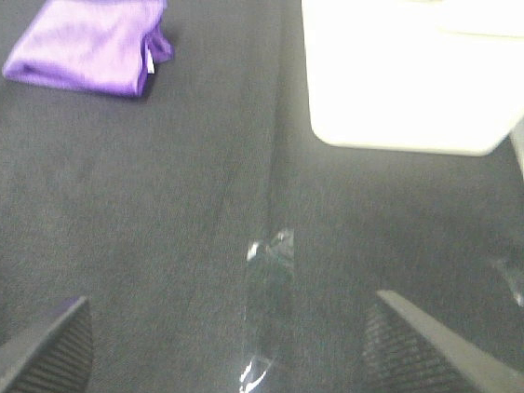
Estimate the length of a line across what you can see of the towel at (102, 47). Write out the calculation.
Actual size ≈ 19.1 cm
Endpoints: (14, 47), (171, 47)
Size in the image = 171 - 14 = 157 px
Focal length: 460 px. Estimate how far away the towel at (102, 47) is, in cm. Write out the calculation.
Depth = focal length · actual size / size in the image = 460 · 19.1 / 157 = 56.0 cm
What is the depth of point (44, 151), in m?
0.51
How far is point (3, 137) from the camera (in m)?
0.52
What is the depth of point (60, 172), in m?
0.49
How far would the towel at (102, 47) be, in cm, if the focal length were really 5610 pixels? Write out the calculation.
Depth = focal length · actual size / size in the image = 5610 · 19.1 / 157 = 682.5 cm
